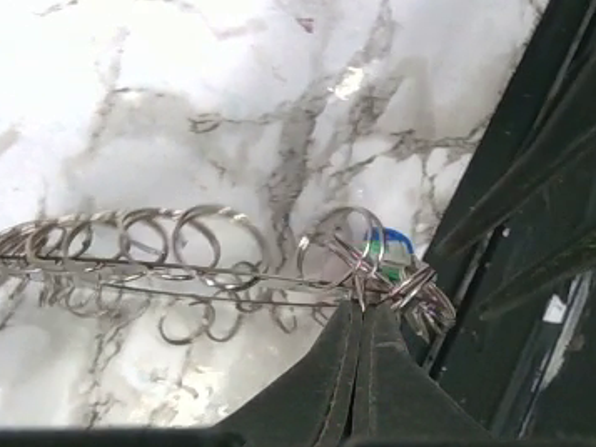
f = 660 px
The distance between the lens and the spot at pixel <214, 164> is 29.2 cm.
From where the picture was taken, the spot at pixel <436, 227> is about 32.9 cm away.
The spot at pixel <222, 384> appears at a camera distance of 29.0 cm.
